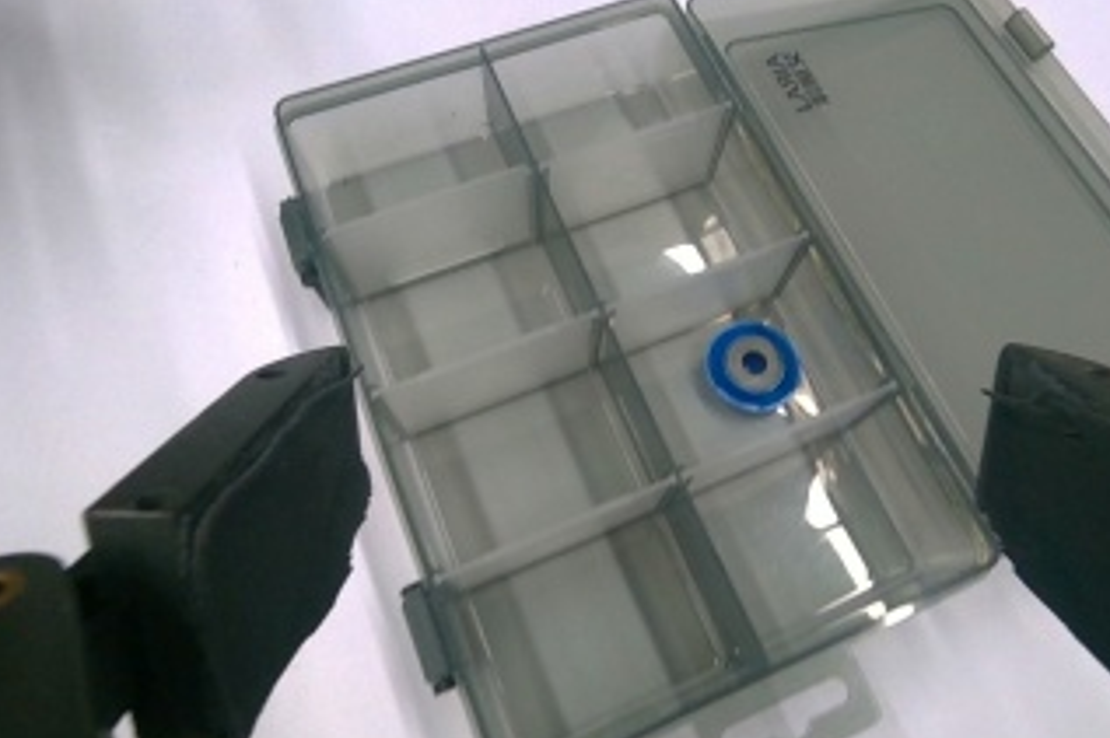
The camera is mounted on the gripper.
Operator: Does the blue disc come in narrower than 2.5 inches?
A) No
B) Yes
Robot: B)
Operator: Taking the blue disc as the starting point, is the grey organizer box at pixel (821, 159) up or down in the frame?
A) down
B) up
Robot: B)
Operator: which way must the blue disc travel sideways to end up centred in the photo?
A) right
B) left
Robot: B)
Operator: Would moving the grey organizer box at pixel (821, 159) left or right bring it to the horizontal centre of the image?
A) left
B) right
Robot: A)
